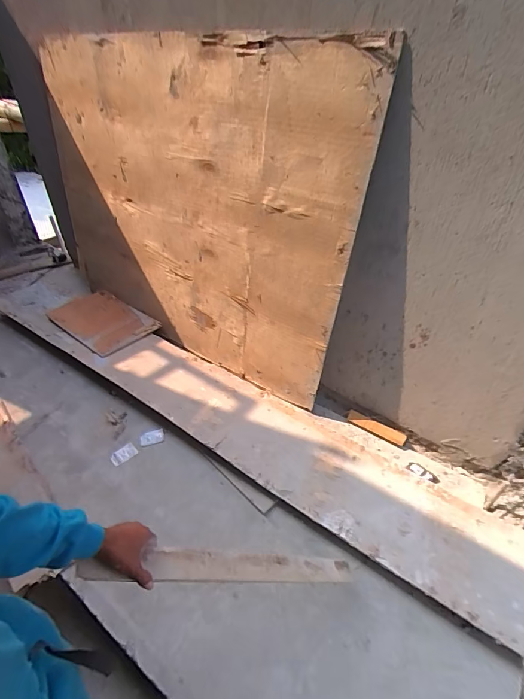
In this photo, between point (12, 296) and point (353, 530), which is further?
point (12, 296)

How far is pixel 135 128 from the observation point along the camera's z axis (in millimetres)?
1262

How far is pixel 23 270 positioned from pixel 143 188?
3.936 ft

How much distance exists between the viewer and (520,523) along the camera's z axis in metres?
1.123

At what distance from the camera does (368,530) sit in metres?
1.061

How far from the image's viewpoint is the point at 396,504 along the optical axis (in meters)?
1.119

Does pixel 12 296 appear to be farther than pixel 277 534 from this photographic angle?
Yes

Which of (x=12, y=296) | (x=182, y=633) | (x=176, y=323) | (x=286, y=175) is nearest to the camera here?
(x=182, y=633)

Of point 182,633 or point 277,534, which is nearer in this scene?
point 182,633

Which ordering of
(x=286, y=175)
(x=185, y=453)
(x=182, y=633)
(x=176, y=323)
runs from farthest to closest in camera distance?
1. (x=176, y=323)
2. (x=185, y=453)
3. (x=286, y=175)
4. (x=182, y=633)

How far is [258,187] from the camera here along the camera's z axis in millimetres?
1127

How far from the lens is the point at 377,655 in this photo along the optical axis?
90.3 centimetres

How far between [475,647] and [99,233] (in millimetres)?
2015

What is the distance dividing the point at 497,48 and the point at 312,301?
0.730 meters

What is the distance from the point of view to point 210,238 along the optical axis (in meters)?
1.321

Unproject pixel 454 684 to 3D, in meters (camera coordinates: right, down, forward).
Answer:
(0.469, 0.816, 0.862)

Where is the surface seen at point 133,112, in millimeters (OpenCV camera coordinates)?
(-446, -821, 1225)

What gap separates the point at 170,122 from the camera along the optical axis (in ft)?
3.932

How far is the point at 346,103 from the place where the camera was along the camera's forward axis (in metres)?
0.901

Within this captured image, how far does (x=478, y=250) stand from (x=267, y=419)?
0.865 meters

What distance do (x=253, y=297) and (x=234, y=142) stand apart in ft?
1.673

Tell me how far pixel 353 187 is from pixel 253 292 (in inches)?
19.93

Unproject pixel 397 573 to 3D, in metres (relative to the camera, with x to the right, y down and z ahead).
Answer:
(0.371, 0.613, 0.970)
